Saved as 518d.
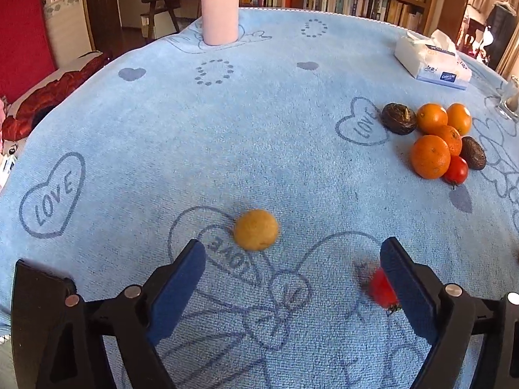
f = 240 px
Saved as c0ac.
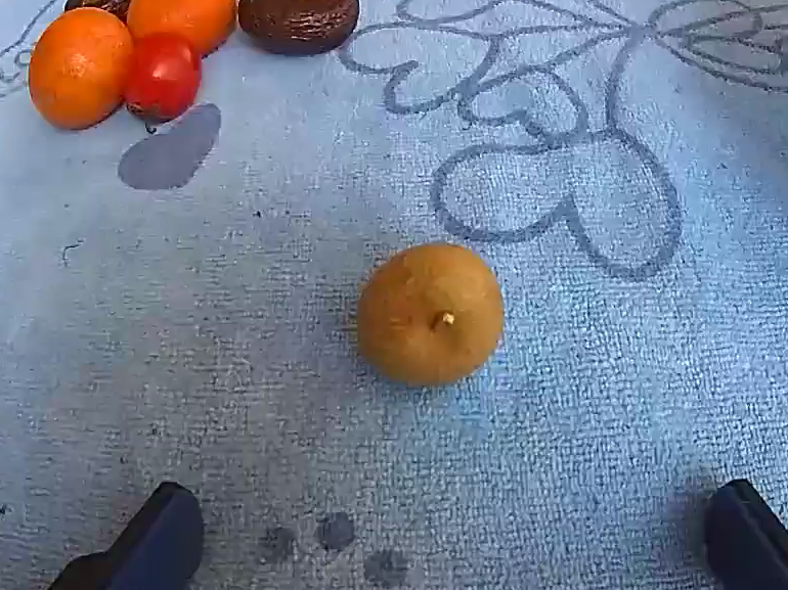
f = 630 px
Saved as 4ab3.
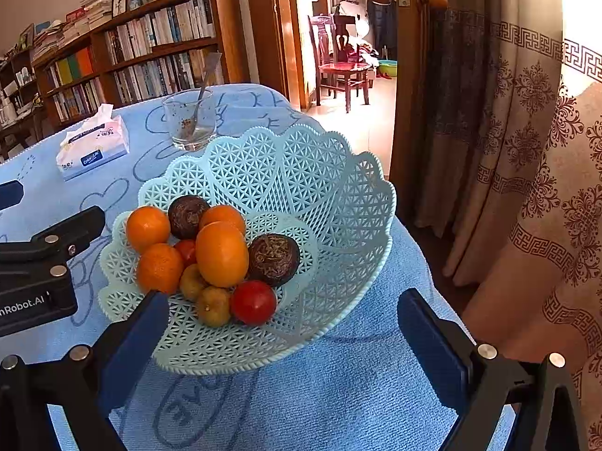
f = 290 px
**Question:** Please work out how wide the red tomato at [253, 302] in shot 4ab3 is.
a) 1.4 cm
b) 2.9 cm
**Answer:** b)

